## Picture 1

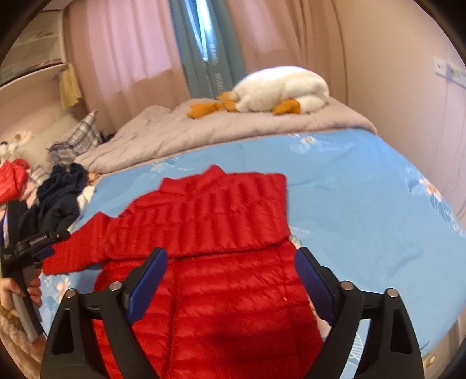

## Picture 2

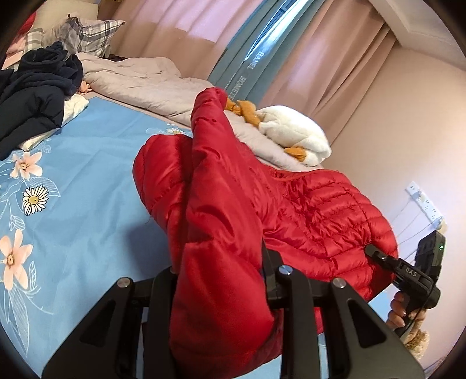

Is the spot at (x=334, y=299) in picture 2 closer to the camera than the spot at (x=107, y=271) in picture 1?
yes
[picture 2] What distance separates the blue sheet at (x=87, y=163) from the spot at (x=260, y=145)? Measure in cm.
64.9 cm
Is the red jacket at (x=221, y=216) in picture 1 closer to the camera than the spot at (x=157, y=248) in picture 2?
no
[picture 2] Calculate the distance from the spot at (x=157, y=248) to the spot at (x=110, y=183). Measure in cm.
15.4 cm
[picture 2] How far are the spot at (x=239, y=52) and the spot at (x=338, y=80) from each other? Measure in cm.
89.7 cm
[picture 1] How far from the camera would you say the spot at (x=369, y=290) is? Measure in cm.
19.6 cm
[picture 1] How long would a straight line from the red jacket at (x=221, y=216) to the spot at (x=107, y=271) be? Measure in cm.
28.8 cm
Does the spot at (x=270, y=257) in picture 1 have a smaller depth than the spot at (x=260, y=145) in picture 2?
yes
